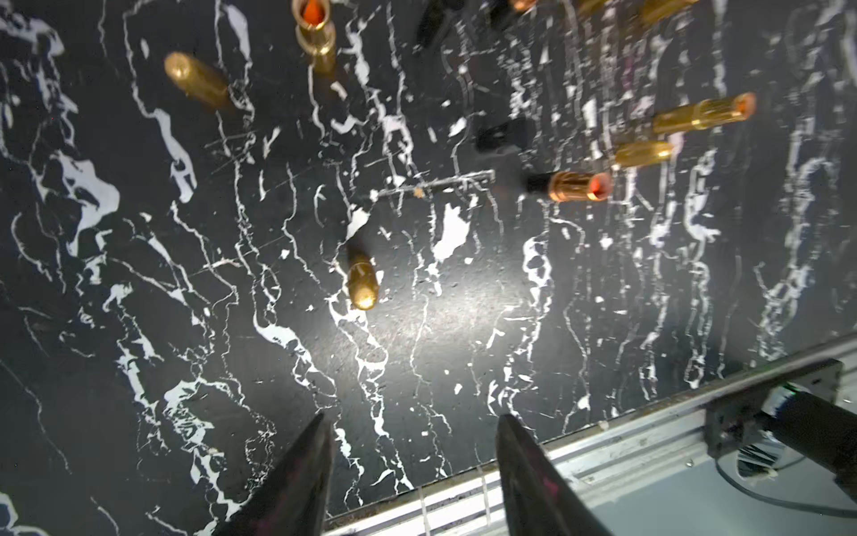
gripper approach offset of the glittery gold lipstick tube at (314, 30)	11.1 centimetres
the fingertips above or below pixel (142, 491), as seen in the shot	above
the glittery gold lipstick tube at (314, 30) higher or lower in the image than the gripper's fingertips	higher
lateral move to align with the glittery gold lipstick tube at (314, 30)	left by 5.0 centimetres
